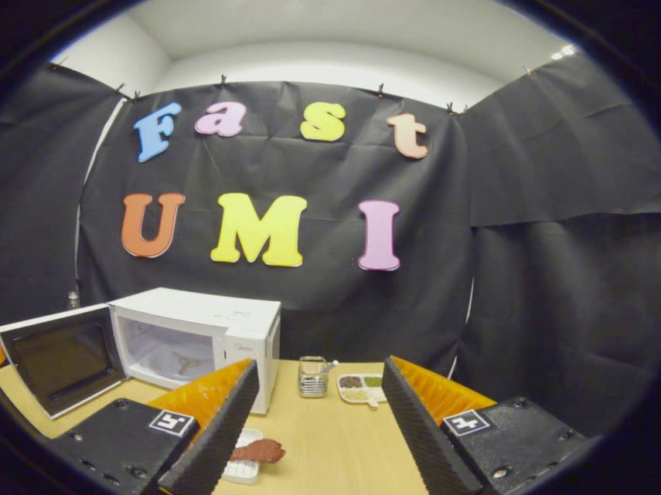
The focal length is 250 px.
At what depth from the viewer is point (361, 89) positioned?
0.99 m

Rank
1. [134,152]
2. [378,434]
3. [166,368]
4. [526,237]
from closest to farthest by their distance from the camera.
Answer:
[378,434] → [166,368] → [526,237] → [134,152]

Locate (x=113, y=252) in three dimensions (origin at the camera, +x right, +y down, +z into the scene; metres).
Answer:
(-0.910, 0.004, 0.747)

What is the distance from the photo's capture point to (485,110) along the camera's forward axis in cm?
79.2

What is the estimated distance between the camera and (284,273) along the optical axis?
2.926ft

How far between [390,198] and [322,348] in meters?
0.70

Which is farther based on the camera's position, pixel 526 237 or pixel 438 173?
pixel 438 173

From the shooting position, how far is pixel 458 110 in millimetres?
1029

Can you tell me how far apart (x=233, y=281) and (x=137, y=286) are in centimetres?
43.6

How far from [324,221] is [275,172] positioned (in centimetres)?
29.7

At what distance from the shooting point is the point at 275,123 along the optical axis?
3.073 feet

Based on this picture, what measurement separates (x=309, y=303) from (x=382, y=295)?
0.911 ft

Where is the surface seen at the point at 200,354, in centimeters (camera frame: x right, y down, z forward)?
(-39.1, 36.6, 61.0)

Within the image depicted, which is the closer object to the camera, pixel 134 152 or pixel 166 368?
pixel 166 368

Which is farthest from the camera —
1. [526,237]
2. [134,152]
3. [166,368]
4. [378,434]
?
[134,152]

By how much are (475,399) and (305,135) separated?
107.8 centimetres

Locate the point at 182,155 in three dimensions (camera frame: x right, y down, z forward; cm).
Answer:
(-63.3, -47.1, 87.3)

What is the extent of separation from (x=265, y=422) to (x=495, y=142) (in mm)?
1315

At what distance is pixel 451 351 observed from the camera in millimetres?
894

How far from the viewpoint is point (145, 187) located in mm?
830

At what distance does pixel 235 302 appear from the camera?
0.64 m

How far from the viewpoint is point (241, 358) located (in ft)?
1.36

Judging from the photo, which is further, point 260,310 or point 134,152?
point 134,152
